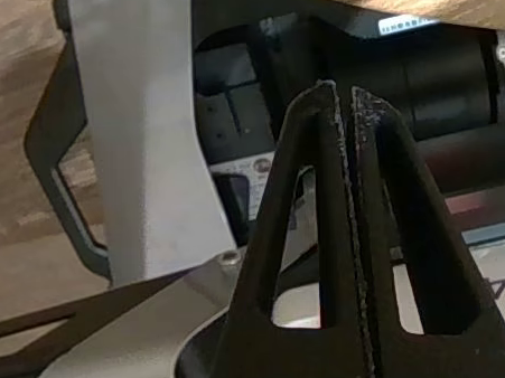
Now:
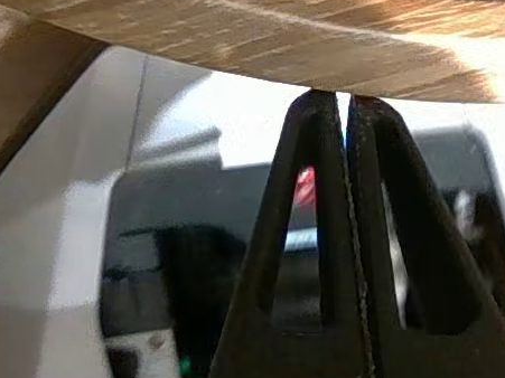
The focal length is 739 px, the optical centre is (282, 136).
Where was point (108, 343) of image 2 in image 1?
[212, 168]
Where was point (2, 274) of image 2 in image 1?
[94, 93]
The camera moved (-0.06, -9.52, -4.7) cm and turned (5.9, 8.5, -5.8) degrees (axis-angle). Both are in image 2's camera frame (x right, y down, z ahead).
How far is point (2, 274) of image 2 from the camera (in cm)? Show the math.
In image 1: (94, 93)
Lens distortion: small
Corrected for the turn = (94, 93) rotated by (-5.9, -8.5, 5.8) degrees = (-26, 143)
Disparity in y = 143 - 274 = -131 px
Pixels from centre = 143 - 136 = 7 px
Depth = (focal length * move down - pixels from centre * move ahead) / disparity = (739 * (-9.52) - 7 * (-4.7)) / (-131) = (-7035.28 - (-32.9)) / (-131) = -7002.38 / (-131) = 53.5 cm
